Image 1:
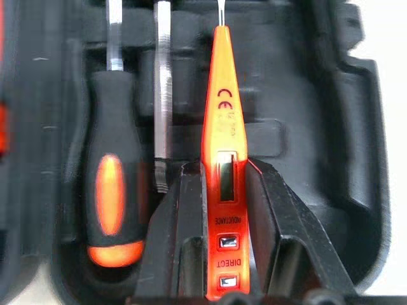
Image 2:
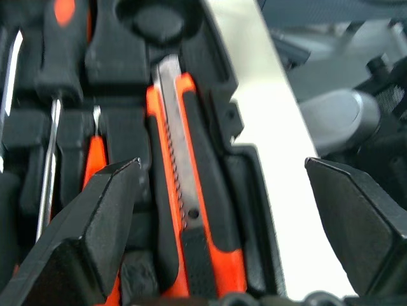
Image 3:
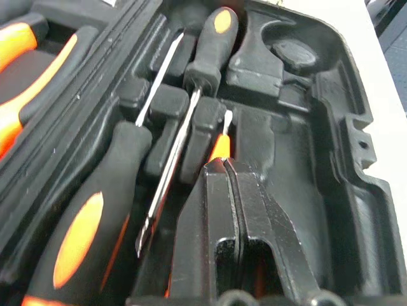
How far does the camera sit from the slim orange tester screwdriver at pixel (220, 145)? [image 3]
around 115 millimetres
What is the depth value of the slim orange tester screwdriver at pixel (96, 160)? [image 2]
around 118 millimetres
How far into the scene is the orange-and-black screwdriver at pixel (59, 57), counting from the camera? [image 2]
around 137 millimetres
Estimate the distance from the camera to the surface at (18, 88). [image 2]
around 130 millimetres
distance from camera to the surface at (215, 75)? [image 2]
around 153 millimetres
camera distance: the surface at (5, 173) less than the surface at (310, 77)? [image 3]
yes
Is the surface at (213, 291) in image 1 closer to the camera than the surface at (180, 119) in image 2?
yes
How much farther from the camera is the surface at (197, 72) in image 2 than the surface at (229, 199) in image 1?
64 millimetres
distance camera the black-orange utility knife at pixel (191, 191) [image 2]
around 121 millimetres
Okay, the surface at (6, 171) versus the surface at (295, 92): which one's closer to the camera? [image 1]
the surface at (6, 171)
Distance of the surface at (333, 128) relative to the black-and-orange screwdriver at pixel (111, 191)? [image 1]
around 106 millimetres
